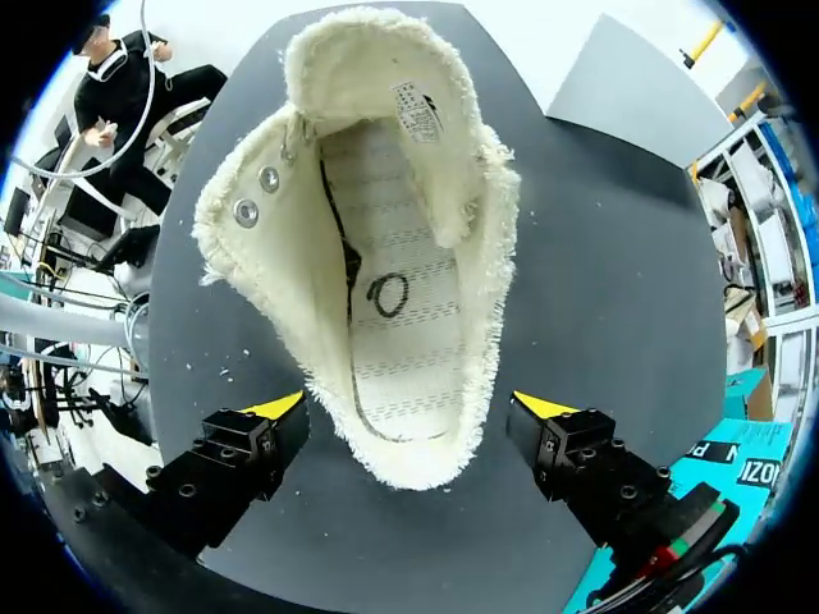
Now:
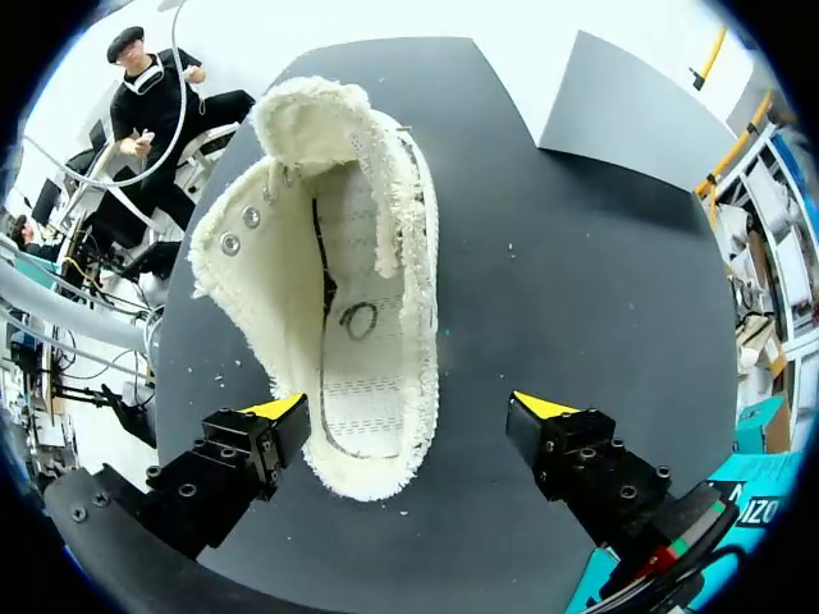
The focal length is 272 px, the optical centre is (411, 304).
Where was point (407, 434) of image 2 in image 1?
[468, 413]
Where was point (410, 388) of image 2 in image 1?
[474, 365]
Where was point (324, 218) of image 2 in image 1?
[335, 182]
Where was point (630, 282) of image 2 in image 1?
[636, 251]
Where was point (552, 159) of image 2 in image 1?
[559, 128]
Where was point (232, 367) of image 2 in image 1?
[239, 359]
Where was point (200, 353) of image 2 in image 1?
[198, 347]
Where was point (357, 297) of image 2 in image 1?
[384, 268]
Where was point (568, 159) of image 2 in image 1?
[575, 129]
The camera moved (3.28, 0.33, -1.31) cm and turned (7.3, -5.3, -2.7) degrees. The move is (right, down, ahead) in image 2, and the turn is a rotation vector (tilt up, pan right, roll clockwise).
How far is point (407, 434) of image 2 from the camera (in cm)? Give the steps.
Same point in image 1: (468, 413)
Lens distortion: too large to triangulate
Depth by eye ≈ 11.0 cm
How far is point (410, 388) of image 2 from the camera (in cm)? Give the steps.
Same point in image 1: (474, 365)
Lens distortion: small
Without the rotation = (474, 365) rotated by (-7.3, 5.3, 2.7) degrees = (500, 409)
Shift in x = 500 − 410 = 90 px
Pixels from centre = 500 − 411 = 89 px
Depth = (focal length × move right − pixels from centre × move ahead) ÷ shift = (272 × 3.28 − 89 × (-1.31)) ÷ 90 = (892.16 − (-116.59)) ÷ 90 = 1008.75 ÷ 90 = 11.2 cm
